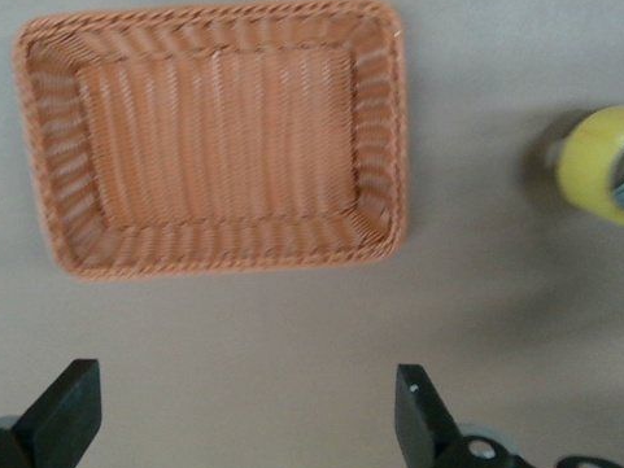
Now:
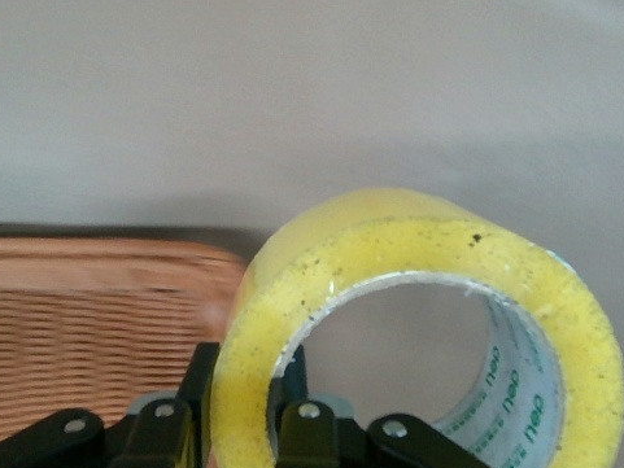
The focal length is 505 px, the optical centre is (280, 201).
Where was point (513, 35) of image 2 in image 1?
out of view
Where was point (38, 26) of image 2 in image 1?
out of view
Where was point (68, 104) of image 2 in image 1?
out of view
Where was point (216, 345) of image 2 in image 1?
on the gripper
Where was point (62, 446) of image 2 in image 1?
on the gripper
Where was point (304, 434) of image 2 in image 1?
on the gripper
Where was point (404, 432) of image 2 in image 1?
on the gripper
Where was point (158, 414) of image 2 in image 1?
on the gripper
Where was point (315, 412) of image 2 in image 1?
on the gripper
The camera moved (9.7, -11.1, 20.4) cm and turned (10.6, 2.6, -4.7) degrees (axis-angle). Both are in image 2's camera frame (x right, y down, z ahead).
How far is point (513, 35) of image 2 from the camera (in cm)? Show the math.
In image 1: out of view, so can't triangulate
Depth ≈ 32.5 cm
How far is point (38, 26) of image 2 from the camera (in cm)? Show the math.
In image 1: out of view, so can't triangulate
Depth ≈ 30.4 cm
